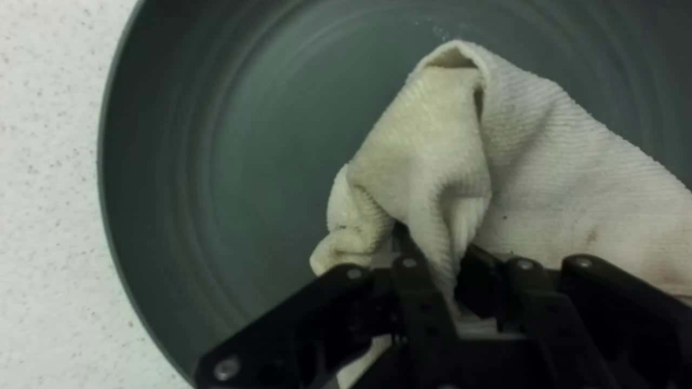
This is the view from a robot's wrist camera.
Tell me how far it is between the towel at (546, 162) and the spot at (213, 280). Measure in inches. Approximately 6.4 in
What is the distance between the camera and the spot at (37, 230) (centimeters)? Approximately 19.8 cm
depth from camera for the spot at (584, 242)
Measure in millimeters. Approximately 178 mm
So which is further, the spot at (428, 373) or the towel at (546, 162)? The towel at (546, 162)
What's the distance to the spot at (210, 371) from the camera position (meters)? Approximately 0.082 m
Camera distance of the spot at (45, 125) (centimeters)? Approximately 18.7 cm
